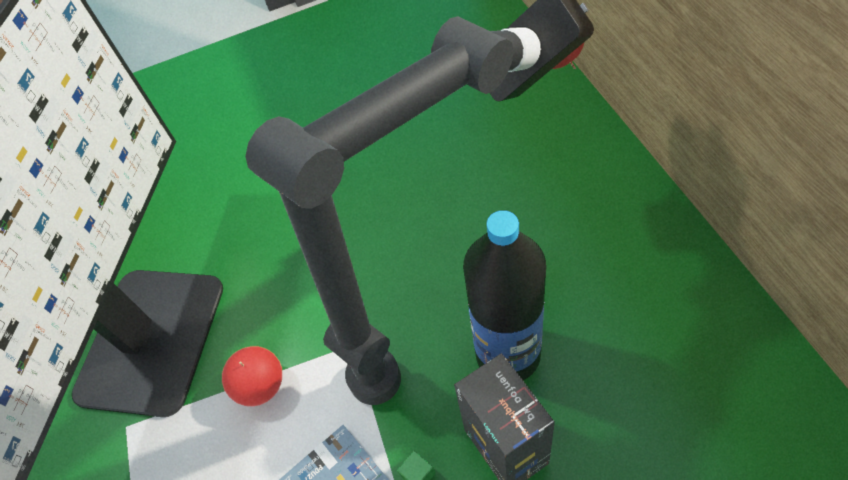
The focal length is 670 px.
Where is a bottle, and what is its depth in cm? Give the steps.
Location: (506, 294)
Opposite edges: (467, 295), (544, 295)
Span in pixels = 544 - 467 = 77 px
Physical span ~ 8.2 cm
Depth = focal length * physical span / span in pixels = 670 * 8.2 / 77 = 71.4 cm
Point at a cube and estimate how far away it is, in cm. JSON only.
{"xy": [416, 468], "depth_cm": 81.2}
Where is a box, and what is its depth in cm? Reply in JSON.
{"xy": [505, 420], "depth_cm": 69.7}
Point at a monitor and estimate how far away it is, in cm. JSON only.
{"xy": [82, 234], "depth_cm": 82.1}
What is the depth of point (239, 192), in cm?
112.2
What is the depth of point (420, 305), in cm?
96.6
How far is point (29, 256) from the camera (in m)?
0.739
